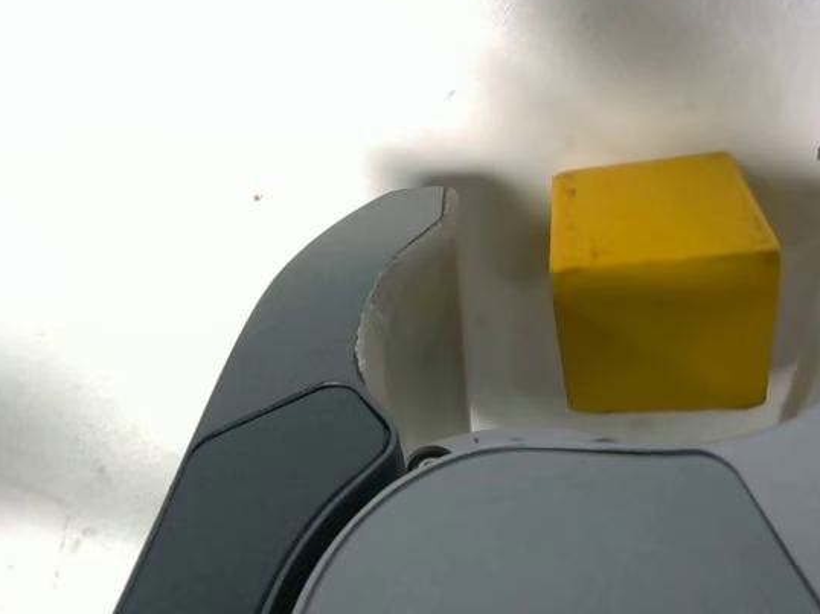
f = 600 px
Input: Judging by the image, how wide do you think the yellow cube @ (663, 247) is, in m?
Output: Maybe 0.039m.
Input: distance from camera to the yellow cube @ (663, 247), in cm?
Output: It's about 10.9cm away.
